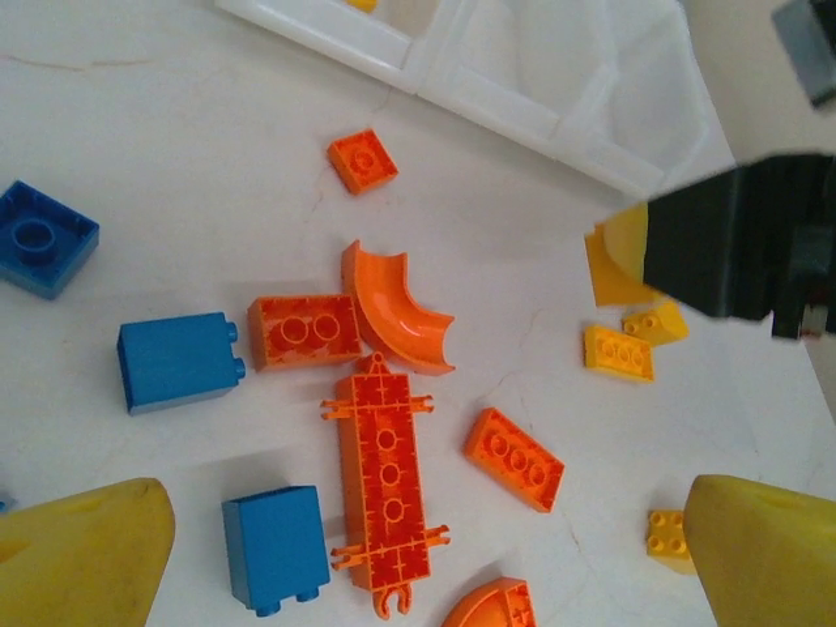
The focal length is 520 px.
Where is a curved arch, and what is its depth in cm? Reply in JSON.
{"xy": [399, 307], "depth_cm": 28.1}
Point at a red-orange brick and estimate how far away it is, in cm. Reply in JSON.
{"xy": [303, 331], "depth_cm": 24.0}
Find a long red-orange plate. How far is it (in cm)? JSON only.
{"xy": [385, 483], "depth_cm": 23.6}
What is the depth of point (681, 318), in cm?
39.3
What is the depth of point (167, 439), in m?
0.215
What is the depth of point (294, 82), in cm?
30.2
